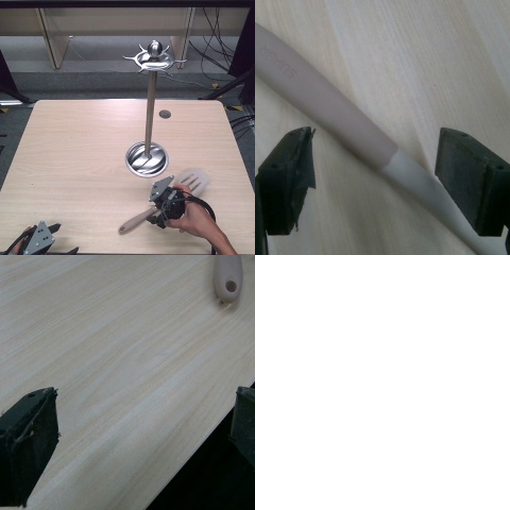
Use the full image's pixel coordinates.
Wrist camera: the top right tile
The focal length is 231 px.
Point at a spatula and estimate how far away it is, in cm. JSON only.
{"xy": [325, 100], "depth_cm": 11.4}
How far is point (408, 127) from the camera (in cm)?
12.3
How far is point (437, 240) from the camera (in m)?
0.11
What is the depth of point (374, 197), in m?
0.12
